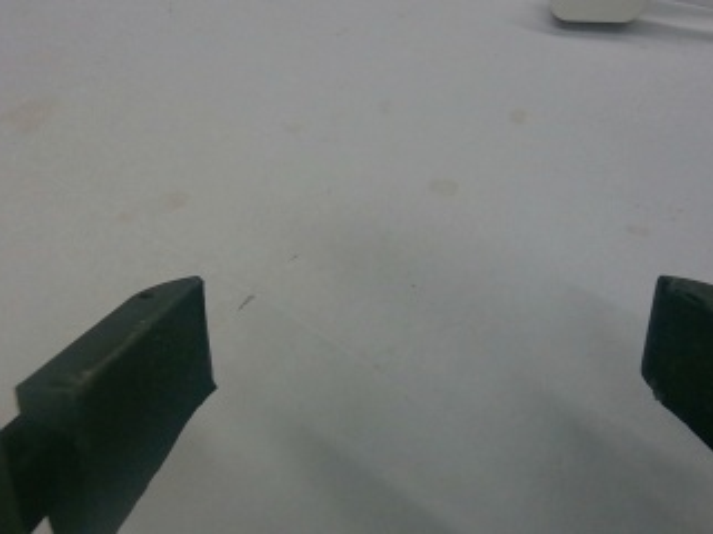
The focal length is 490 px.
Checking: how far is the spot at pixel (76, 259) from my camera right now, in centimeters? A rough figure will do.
16 centimeters
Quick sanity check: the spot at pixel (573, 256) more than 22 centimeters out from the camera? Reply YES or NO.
NO
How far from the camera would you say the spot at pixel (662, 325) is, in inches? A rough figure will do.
3 inches
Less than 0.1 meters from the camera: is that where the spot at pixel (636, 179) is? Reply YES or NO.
NO
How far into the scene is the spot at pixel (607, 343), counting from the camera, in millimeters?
119 millimeters
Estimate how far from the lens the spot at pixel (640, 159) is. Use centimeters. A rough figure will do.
15 centimeters
